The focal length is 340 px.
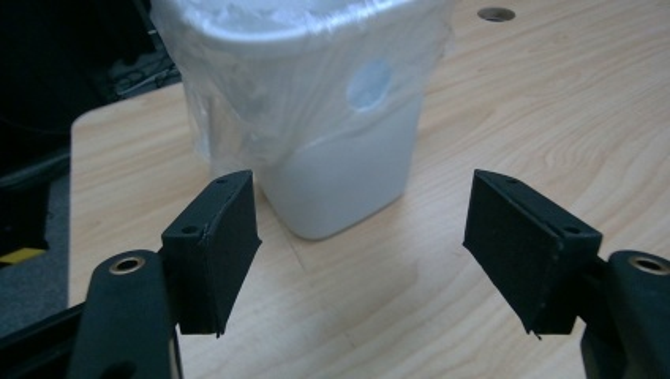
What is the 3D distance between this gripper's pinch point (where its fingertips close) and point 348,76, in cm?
7.2

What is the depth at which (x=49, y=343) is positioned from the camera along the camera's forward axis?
62mm

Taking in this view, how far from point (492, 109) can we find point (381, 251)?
0.647ft

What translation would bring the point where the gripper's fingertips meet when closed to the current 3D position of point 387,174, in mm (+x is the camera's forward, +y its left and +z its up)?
(127, -27, 13)

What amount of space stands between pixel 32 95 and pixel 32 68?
3.43 inches

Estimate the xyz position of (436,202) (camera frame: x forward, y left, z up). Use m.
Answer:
(0.264, -0.078, -0.010)

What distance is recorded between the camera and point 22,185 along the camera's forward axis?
3.925 ft

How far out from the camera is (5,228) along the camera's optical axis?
1.027 m

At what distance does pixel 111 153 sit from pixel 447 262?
327mm

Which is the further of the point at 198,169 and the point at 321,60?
the point at 198,169

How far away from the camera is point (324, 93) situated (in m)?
0.158

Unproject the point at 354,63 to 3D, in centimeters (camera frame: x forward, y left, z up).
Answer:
(15.5, -0.9, 5.7)

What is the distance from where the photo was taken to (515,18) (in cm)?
46.4

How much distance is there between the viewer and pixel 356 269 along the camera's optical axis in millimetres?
233

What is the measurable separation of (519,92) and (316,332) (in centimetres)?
30.9

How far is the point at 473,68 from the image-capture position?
38.7cm

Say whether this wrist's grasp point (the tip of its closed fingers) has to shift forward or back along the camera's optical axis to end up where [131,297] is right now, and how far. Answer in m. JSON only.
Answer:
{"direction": "back", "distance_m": 0.054}

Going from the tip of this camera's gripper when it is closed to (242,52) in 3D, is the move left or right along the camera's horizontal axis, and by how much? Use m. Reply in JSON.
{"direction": "left", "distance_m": 0.045}

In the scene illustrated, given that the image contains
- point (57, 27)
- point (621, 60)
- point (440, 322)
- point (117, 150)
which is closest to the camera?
point (440, 322)

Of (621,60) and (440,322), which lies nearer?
(440,322)

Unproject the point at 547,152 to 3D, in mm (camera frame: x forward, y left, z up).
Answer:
(290, -181, 32)

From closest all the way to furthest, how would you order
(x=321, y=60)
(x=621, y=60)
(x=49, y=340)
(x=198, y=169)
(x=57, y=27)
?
(x=49, y=340), (x=321, y=60), (x=198, y=169), (x=621, y=60), (x=57, y=27)

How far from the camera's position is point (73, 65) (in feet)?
3.899

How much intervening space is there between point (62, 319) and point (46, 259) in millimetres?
1311

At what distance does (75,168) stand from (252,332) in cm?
25.6

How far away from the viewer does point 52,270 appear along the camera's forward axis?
1024mm

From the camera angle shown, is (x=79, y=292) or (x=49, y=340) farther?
(x=79, y=292)
